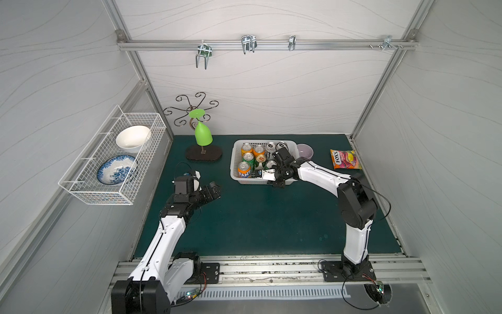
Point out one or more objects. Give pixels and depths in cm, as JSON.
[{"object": "black metal cup stand", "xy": [205, 153], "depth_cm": 113.8}, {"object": "green plastic wine glass", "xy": [203, 137], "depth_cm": 95.5}]
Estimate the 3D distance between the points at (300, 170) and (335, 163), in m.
0.51
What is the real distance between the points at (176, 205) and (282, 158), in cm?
41.5
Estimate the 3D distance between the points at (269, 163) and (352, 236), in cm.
48.7
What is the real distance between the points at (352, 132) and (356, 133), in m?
0.03
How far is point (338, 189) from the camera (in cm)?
52.5
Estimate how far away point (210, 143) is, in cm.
97.8
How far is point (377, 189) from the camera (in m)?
1.06
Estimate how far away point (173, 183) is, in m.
0.63
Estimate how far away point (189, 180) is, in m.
0.65
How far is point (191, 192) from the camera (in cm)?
65.7
